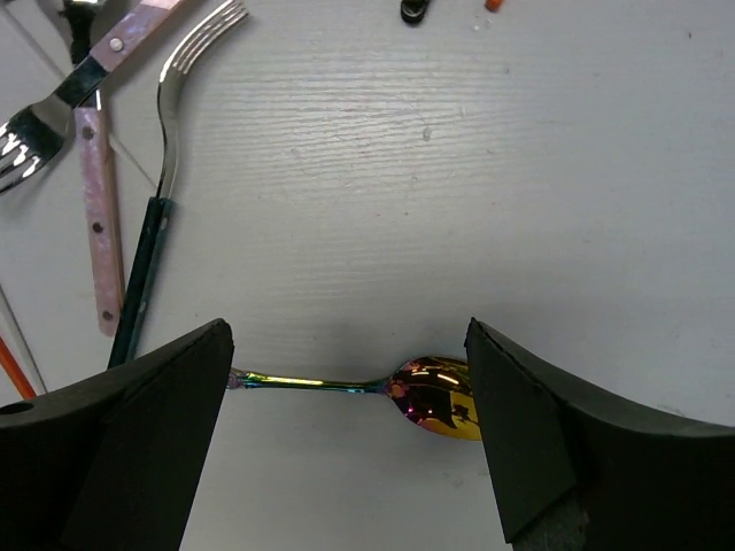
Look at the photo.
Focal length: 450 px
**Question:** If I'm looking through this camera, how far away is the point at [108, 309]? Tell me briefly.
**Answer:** Roughly 23.5 cm.

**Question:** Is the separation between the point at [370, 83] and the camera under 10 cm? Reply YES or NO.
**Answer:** NO

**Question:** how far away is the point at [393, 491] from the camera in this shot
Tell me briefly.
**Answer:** Roughly 25.0 cm from the viewpoint.

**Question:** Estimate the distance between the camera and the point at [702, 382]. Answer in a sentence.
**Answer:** The point at [702, 382] sits about 22.8 cm away.

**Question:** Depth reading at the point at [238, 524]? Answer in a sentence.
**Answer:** It's about 26.0 cm away.

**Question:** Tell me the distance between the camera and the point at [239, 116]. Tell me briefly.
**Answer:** 22.1 cm.

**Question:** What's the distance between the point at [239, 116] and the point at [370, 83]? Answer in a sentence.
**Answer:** They're about 6.6 cm apart.

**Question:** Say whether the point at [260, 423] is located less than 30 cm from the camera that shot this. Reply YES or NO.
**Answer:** YES

